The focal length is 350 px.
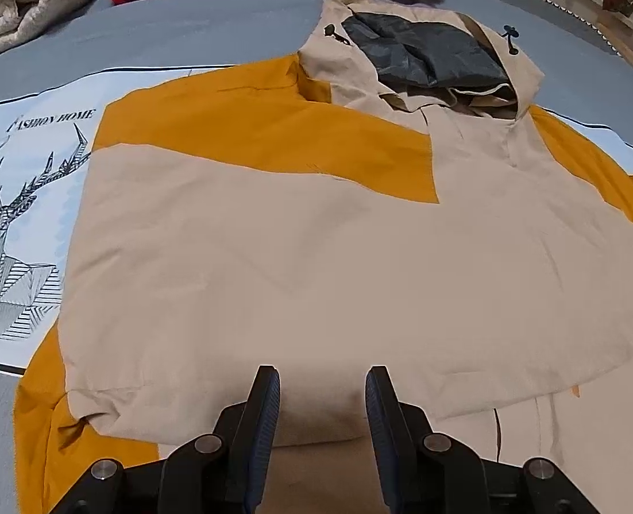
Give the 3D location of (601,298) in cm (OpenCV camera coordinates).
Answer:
(24.2, 3.0, 22.7)

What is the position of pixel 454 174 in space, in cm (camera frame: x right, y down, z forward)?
(10.7, -6.6, 25.7)

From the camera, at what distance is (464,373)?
7.41 inches

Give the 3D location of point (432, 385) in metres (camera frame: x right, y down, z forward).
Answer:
(0.066, 0.072, 0.183)

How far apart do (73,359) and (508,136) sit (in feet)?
1.222

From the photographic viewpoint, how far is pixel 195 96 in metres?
0.258

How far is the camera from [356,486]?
0.153 m

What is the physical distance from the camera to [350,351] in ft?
0.620

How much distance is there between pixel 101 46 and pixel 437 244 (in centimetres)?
46.2

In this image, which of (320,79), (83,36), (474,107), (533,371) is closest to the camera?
(533,371)

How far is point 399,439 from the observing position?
0.078 m

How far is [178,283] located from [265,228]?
0.200 ft

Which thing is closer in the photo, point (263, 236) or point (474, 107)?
point (263, 236)

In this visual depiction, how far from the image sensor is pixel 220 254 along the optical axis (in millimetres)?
199

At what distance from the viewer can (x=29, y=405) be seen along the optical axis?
143mm

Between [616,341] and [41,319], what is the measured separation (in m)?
0.437

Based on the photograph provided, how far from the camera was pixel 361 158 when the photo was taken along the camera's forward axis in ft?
0.771

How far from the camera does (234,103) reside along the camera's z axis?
0.242m

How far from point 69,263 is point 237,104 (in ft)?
0.527

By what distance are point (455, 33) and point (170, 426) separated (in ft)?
1.382

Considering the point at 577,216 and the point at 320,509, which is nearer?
the point at 320,509

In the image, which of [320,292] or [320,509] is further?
[320,292]

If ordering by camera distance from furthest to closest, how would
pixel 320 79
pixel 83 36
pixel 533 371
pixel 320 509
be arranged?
pixel 83 36, pixel 320 79, pixel 533 371, pixel 320 509
